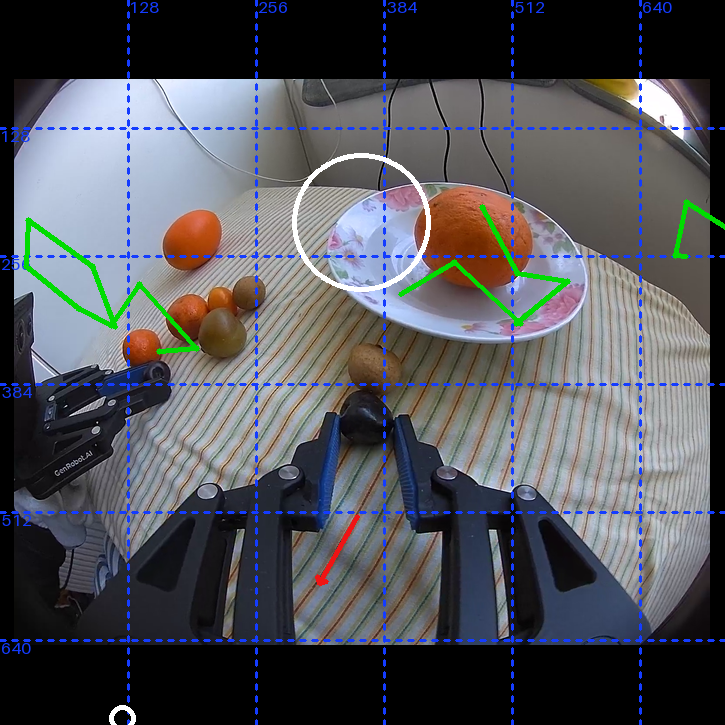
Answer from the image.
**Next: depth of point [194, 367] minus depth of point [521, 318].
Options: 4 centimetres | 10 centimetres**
4 centimetres

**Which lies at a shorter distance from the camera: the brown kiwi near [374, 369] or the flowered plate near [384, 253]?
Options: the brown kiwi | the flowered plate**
the brown kiwi

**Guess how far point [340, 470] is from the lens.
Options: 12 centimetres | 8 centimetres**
12 centimetres

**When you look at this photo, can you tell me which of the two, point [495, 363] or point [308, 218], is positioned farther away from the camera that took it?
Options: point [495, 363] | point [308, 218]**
point [308, 218]

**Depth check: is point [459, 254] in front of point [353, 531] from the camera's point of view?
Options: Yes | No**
No

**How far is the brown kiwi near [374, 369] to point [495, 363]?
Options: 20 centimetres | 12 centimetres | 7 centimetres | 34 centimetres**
7 centimetres

